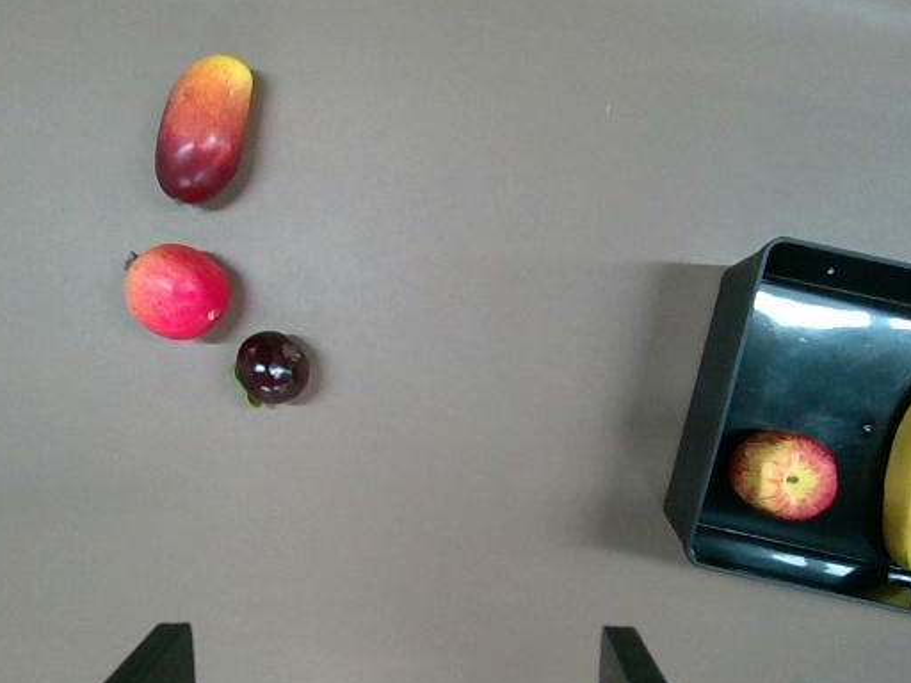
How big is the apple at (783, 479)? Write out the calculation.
Physical size ≈ 6.9 cm
Opposite edges: (783, 431), (783, 520)
Size in the image = 520 - 431 = 89 px
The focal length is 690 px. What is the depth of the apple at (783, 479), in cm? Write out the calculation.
Distance = focal length × physical size / size in the image = 690 × 6.9 / 89 = 53.5 cm
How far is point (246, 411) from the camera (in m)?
0.611
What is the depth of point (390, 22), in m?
0.572
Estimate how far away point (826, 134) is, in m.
0.560
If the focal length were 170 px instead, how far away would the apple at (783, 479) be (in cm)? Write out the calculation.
Distance = focal length × physical size / size in the image = 170 × 6.9 / 89 = 13.2 cm
